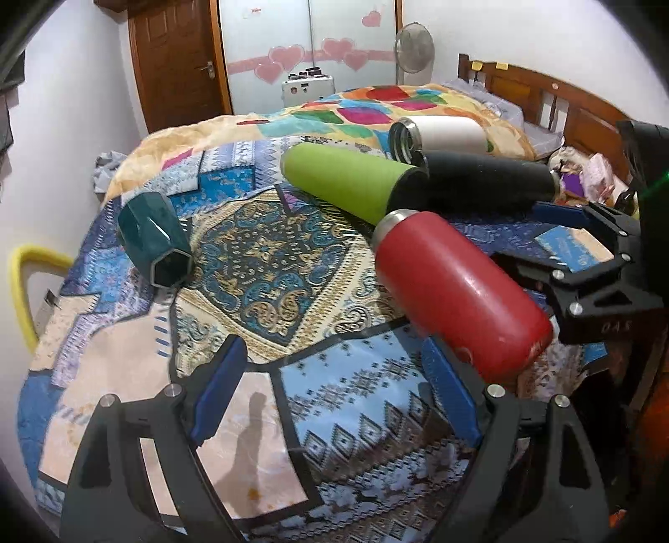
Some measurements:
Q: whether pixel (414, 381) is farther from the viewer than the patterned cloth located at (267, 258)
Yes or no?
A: No.
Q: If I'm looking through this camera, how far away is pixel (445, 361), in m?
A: 0.09 m.
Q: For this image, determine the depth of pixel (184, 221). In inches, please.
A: 11 in.
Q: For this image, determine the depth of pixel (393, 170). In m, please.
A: 0.19 m.
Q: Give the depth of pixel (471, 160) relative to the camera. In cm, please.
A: 22 cm.
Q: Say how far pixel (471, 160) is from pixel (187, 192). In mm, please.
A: 487 mm.
